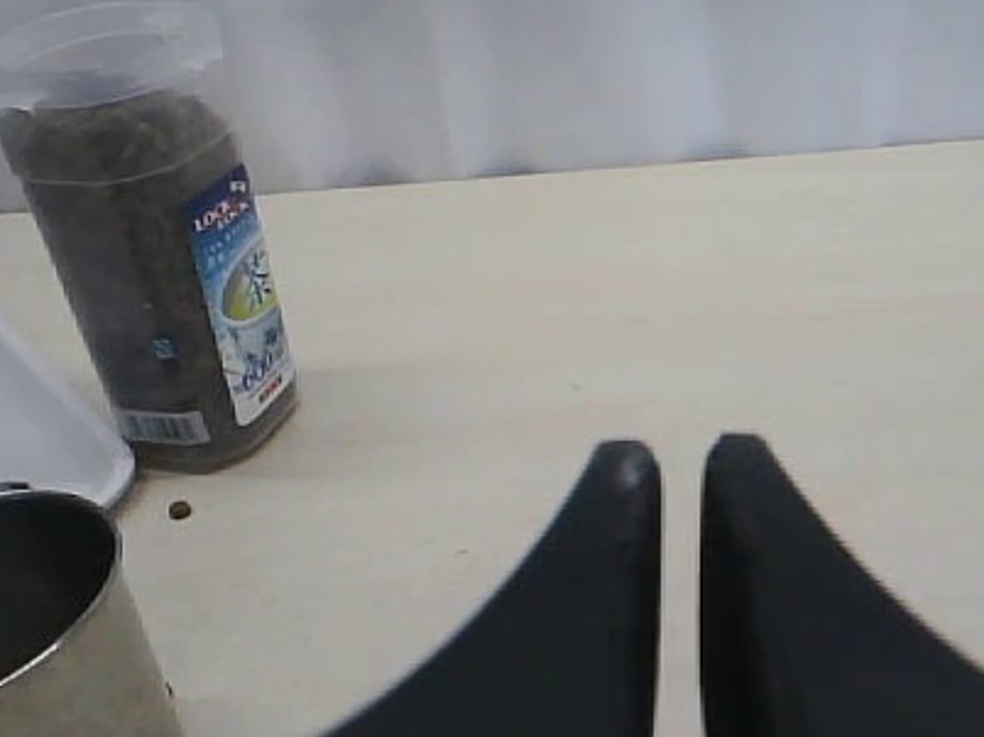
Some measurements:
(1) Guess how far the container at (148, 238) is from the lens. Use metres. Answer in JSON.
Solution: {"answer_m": 0.426}
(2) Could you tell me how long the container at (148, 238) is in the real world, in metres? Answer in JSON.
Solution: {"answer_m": 0.183}
